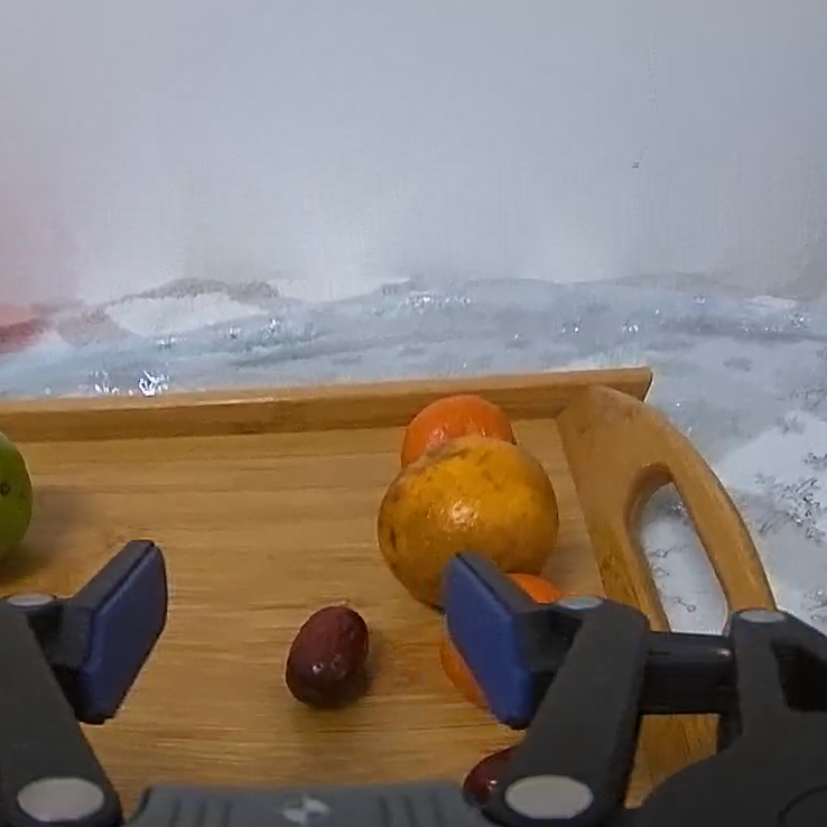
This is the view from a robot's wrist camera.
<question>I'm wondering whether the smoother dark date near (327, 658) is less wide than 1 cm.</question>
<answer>no</answer>
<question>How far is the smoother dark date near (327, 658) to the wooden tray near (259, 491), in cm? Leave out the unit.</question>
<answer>11.2</answer>
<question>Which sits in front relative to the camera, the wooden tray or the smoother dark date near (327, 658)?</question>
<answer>smoother dark date</answer>
